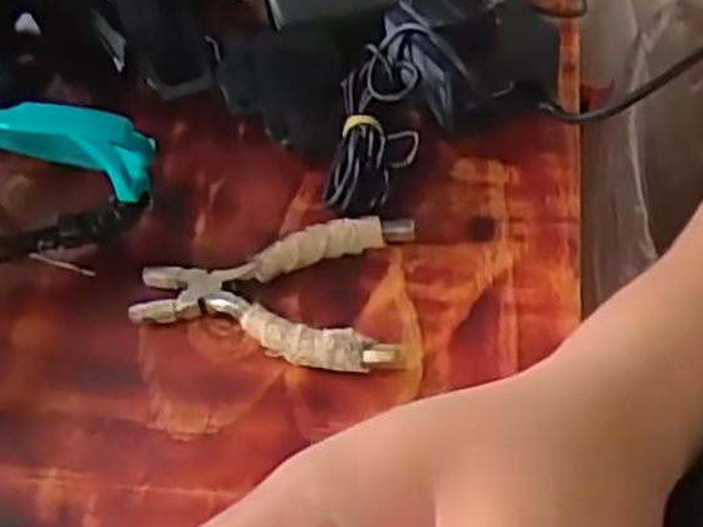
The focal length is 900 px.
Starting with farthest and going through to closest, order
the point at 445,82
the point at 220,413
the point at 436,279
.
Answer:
the point at 445,82 > the point at 436,279 > the point at 220,413

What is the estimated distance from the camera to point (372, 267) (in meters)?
0.44

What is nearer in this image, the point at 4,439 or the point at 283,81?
the point at 4,439

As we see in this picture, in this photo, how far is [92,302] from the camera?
444mm

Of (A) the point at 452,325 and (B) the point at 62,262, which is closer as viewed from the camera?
(A) the point at 452,325

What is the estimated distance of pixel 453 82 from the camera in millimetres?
472

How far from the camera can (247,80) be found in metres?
0.51

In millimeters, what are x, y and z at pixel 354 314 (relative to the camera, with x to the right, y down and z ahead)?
(2, 24, 418)

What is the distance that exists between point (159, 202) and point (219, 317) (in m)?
0.10

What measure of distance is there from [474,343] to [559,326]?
39 mm

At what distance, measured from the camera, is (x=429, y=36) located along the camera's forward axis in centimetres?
46.6

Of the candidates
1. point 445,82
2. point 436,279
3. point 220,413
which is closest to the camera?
point 220,413

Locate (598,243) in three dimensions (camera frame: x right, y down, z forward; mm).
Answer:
(188, -16, 679)

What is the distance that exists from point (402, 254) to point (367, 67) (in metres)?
0.12

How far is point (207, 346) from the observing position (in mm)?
410

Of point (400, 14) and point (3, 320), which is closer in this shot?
point (3, 320)

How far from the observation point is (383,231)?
0.44 metres

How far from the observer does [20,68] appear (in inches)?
24.41

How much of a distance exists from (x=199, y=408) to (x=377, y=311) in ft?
0.29

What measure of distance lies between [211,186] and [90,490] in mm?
191

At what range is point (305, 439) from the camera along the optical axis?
0.37 meters

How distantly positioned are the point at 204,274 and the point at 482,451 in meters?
0.28

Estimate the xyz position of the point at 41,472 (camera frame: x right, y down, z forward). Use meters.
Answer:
(-0.126, 0.085, 0.369)
